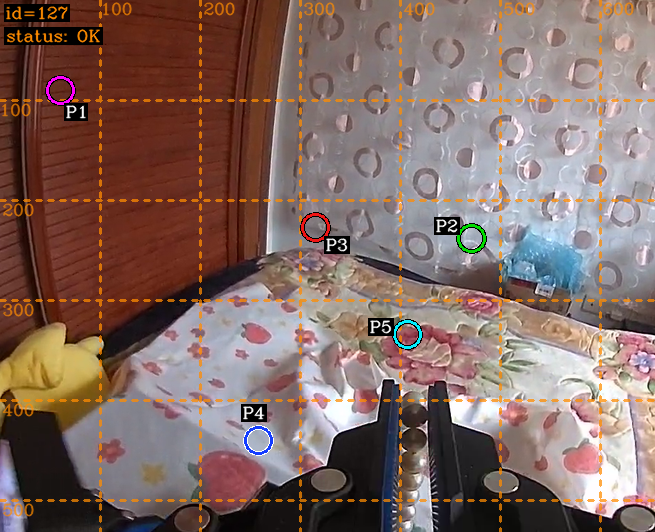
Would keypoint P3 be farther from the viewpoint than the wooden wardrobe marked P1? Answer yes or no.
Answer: yes
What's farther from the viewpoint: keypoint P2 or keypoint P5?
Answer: keypoint P2
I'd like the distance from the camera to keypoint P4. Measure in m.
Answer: 0.69 m
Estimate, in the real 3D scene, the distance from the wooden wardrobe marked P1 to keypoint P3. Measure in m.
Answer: 1.75 m
